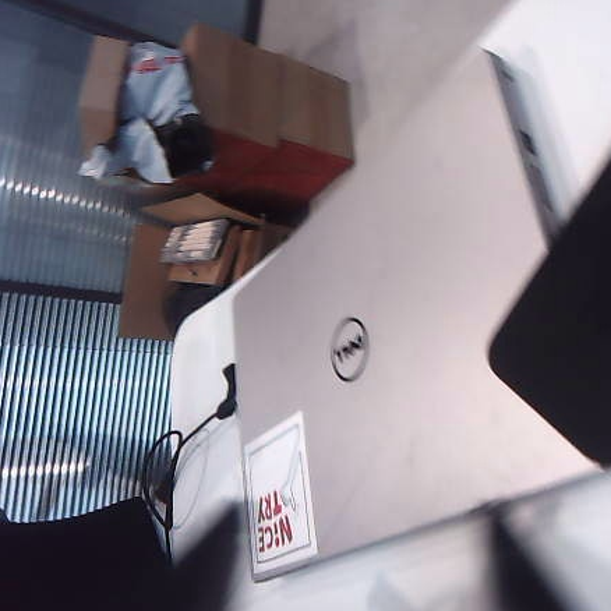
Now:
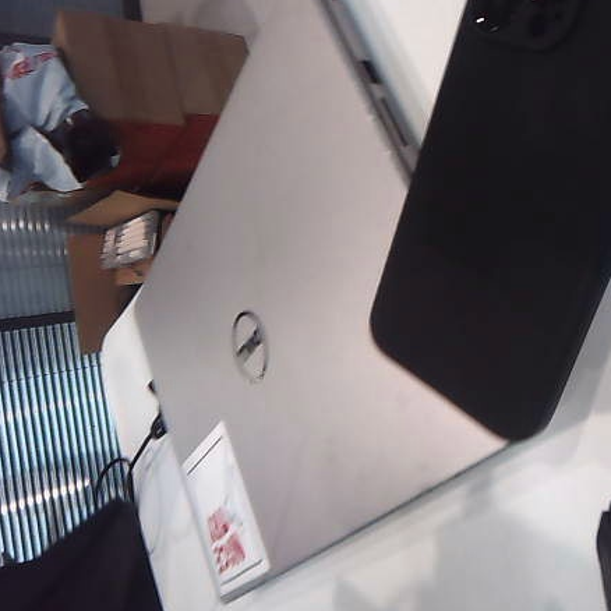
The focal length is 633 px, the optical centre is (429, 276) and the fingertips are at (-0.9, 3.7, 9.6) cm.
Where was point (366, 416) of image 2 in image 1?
[456, 428]
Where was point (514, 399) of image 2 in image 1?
out of view
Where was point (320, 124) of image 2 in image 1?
[471, 175]
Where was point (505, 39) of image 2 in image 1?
out of view
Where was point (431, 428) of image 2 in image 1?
[521, 447]
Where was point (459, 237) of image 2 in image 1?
[591, 292]
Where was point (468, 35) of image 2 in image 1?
out of view
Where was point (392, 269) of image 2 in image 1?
[523, 307]
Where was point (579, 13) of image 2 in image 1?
out of view
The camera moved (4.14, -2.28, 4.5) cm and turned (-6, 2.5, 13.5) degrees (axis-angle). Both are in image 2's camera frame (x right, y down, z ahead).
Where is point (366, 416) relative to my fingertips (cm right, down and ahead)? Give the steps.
Same point in image 1: (456, 428)
Lens distortion: small
With the camera's turn undone = (456, 428) rotated by (6, -2.5, -13.5) degrees = (455, 353)
Shift in x = 455 - 366 = 89 px
Pixels from centre = 455 - 429 = 26 px
Depth = (focal length * move right - pixels from centre * move ahead) / shift = (633 * 4.14 - 26 * 4.5) / 89 = (2620.62 - 117) / 89 = 2503.62 / 89 = 28.1 cm
Right of the camera = (x - centre x) * depth / focal length = (366 - 429) * 28.1 / 633 = -2.8 cm
Down from the camera = (y - centre y) * depth / focal length = (416 - 276) * 28.1 / 633 = 6.2 cm
From the fingertips = (right, down, depth) - fingertips = (-2.8, 6.2, 28.1) - (-0.9, 3.7, 9.6) = (-1.9, 2.5, 18.5) cm
Between the fingers? no
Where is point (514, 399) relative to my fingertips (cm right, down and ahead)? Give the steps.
Same point in image 1: out of view, so can't triangulate
Depth ≈ 20.7 cm
Right of the camera = (x - centre x) * depth / focal length = (514 - 429) * 20.7 / 633 = 2.8 cm
Down from the camera = (y - centre y) * depth / focal length = (399 - 276) * 20.7 / 633 = 4.0 cm
From the fingertips = (right, down, depth) - fingertips = (2.8, 4.0, 20.7) - (-0.9, 3.7, 9.6) = (3.7, 0.3, 11.1) cm
Between the fingers? no
